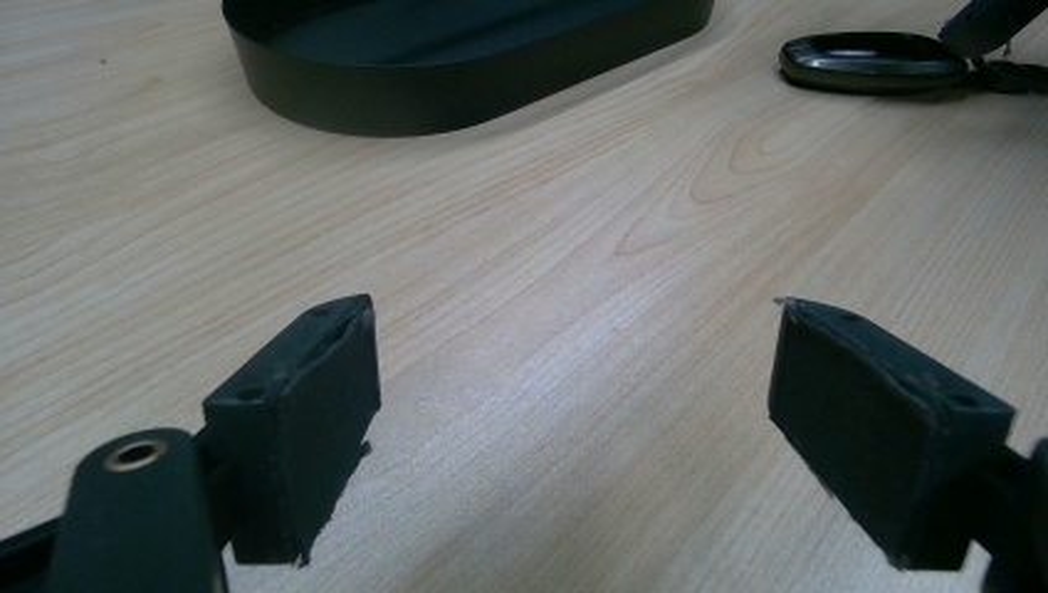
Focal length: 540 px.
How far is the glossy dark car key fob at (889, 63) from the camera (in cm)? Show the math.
Physical span ≈ 8.6 cm
Edges: (782, 63), (965, 63)
Span in the image = 965 - 782 = 183 px
Depth = focal length × physical span / span in the image = 540 × 8.6 / 183 = 25.4 cm
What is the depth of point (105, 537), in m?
0.050
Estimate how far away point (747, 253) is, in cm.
19.0
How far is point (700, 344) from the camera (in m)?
0.162
